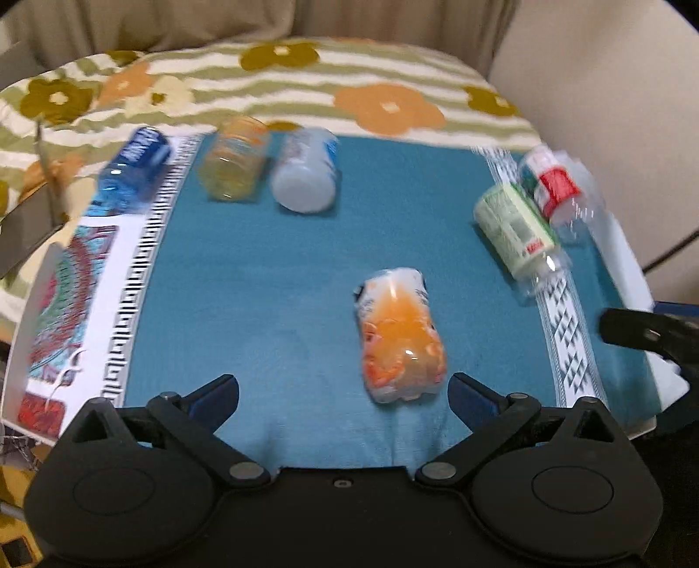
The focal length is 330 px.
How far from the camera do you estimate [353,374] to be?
249 mm

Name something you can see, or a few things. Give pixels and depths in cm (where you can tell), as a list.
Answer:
- orange-printed clear plastic cup (400, 337)
- blue label (333, 151): 29.1 cm

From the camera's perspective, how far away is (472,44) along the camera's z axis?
1.020 metres

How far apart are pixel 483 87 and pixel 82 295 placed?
124.3 cm

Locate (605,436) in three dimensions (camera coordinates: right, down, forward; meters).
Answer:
(0.077, 0.039, 0.066)

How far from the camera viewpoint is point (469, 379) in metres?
0.128

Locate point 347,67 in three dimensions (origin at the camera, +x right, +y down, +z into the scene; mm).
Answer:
(13, -721, 805)

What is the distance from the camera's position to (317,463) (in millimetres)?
214

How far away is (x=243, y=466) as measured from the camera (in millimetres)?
62

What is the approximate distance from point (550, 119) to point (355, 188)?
3.272 feet

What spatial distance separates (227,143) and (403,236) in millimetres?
196

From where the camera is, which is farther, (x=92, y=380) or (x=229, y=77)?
(x=229, y=77)

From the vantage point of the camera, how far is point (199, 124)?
2.181ft

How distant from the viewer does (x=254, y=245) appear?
0.293 m

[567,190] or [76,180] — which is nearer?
[567,190]

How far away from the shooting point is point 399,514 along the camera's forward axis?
0.049 m

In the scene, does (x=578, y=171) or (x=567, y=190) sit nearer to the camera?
(x=567, y=190)

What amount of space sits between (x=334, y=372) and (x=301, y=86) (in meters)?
0.818
